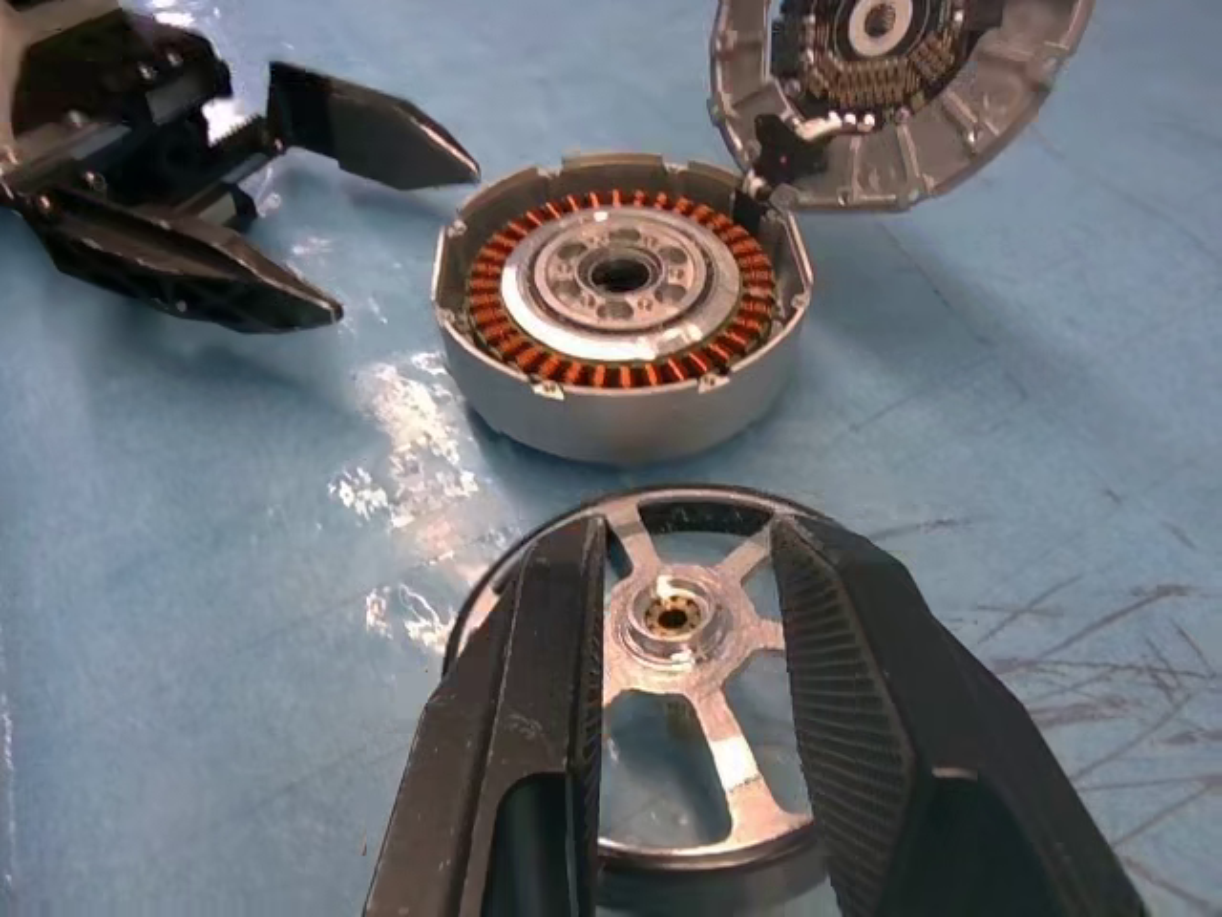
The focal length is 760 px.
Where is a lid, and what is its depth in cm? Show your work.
Position in the image: (850, 104)
Edges: (711, 105), (1041, 105)
Size in pixels = 1041 - 711 = 330 px
Physical size ~ 8.2 cm
Distance = focal length * physical size / size in pixels = 760 * 8.2 / 330 = 18.9 cm
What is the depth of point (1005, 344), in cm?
21.5
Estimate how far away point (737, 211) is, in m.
0.211
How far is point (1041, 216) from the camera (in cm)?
25.0
